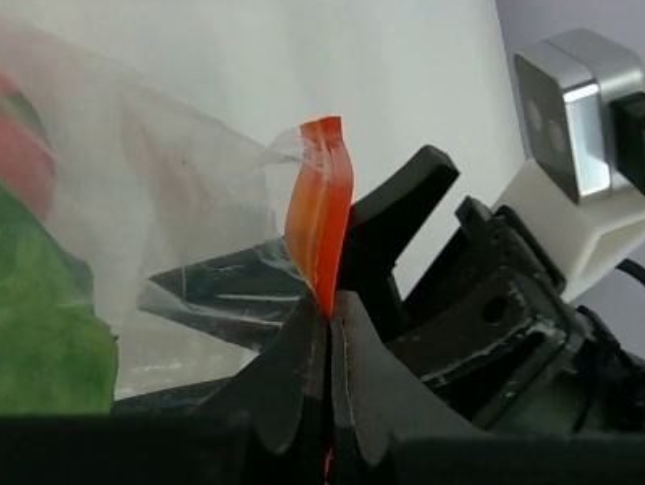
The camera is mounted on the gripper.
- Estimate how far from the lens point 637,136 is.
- Approximately 162 mm
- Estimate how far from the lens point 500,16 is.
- Approximately 705 mm
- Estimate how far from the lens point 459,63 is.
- Approximately 604 mm
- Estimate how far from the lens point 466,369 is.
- Approximately 156 mm
